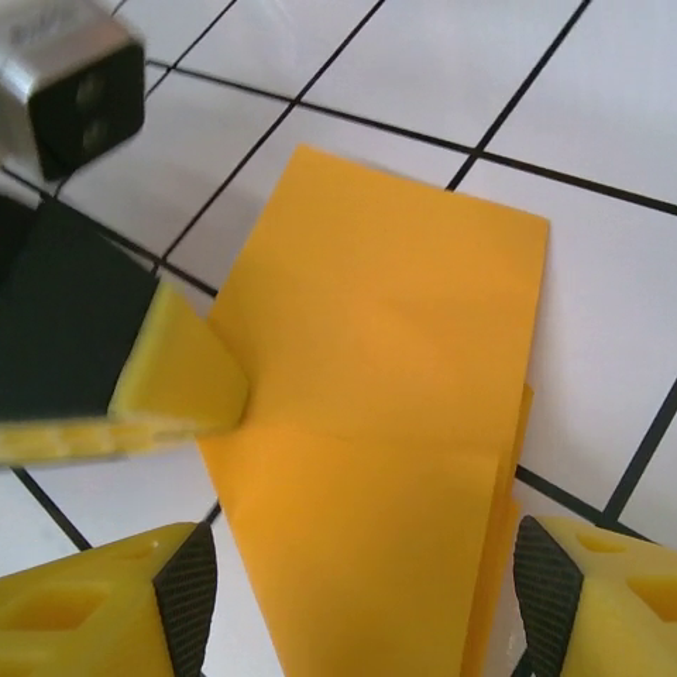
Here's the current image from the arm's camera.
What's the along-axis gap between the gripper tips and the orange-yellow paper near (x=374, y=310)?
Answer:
about 10.4 cm
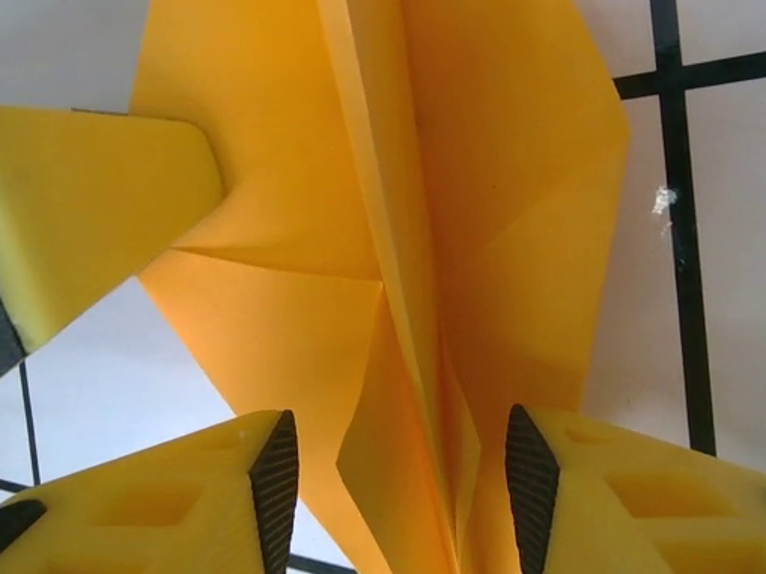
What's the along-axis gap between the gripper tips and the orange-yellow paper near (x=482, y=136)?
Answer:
about 3.4 cm
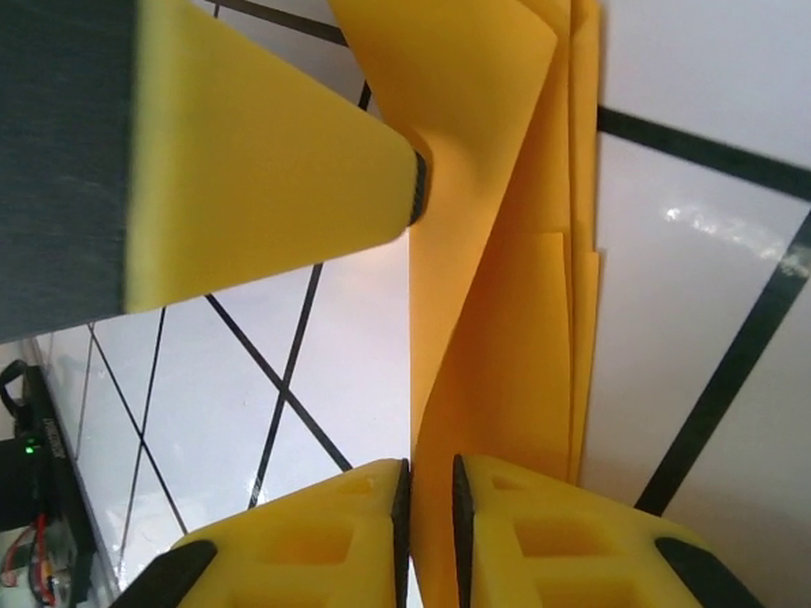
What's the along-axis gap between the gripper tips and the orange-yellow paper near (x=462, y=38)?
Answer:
about 4.4 cm
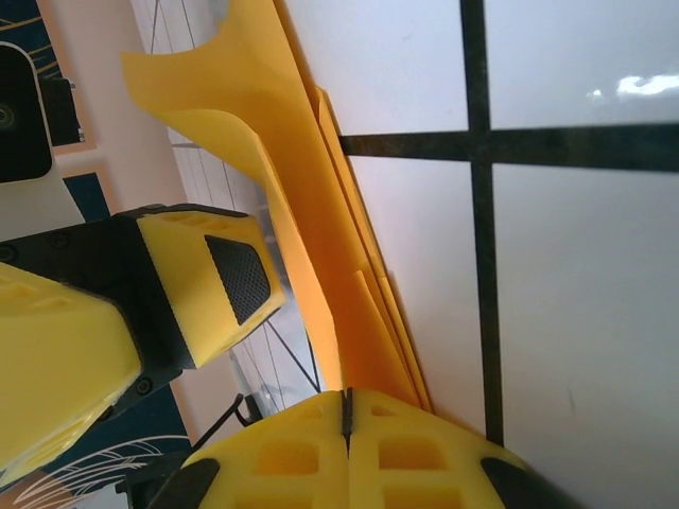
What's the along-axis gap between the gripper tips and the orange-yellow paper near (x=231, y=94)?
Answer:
about 5.9 cm
